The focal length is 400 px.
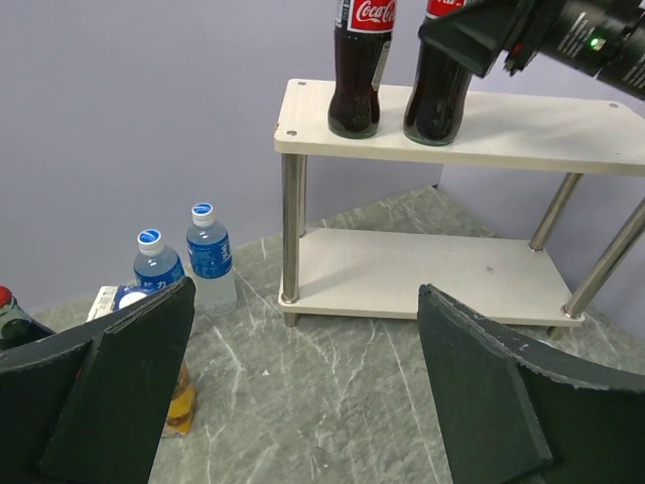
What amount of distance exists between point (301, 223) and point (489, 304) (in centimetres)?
35.3

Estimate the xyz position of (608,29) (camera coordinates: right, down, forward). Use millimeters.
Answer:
(222, -166, 303)

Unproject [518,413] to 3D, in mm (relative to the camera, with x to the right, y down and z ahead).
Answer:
(37, 32, 73)

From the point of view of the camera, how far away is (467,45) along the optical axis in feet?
1.13

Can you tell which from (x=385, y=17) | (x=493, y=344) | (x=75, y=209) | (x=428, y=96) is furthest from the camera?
(x=75, y=209)

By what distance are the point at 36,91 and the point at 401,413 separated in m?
0.66

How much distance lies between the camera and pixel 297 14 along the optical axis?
610 millimetres

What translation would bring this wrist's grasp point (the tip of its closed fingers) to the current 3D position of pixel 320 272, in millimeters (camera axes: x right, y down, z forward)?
(6, 31, 534)

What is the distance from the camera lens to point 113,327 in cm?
9.6

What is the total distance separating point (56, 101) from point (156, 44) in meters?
0.15

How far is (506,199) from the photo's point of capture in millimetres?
884

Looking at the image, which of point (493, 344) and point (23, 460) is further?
point (493, 344)

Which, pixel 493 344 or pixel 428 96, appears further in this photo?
pixel 428 96

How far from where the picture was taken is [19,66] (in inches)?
18.75

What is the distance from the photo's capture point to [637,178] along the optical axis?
65.0cm

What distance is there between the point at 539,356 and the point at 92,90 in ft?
2.02

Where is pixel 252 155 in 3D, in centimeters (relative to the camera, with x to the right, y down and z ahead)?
(-12.4, -16.1, 71.4)

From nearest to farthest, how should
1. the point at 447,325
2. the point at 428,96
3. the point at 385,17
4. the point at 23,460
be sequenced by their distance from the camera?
the point at 23,460, the point at 447,325, the point at 385,17, the point at 428,96

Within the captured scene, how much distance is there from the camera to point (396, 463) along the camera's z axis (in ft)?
1.70

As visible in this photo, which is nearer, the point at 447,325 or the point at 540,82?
the point at 447,325

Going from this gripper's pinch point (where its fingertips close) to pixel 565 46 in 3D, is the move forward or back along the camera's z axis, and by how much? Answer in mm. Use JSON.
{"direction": "forward", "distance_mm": 172}

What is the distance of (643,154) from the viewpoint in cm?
46.1

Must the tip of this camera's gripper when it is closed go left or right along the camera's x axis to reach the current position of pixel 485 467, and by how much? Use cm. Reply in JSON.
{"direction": "right", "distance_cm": 4.3}

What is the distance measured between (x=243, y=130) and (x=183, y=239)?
0.766 feet

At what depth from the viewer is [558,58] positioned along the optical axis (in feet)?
1.10

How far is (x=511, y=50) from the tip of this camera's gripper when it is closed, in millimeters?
312

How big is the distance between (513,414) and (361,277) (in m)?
0.60
